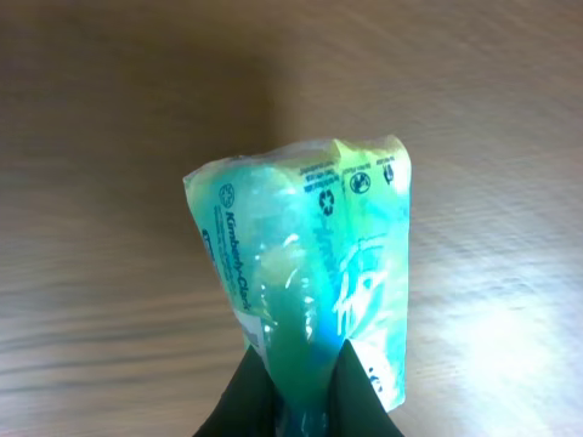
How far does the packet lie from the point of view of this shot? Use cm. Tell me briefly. The packet lies at roughly 7.2 centimetres from the camera.
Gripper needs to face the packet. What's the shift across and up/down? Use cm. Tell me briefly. You point straight at the packet after moving 0.1 centimetres right and 4.3 centimetres up.
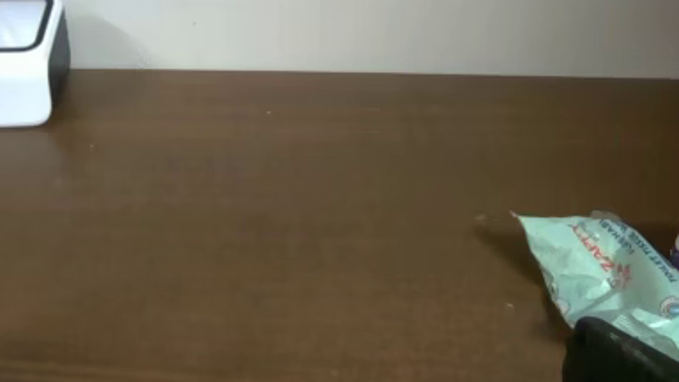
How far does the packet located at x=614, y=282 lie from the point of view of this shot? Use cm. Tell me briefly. The packet located at x=614, y=282 lies at roughly 29.7 centimetres from the camera.
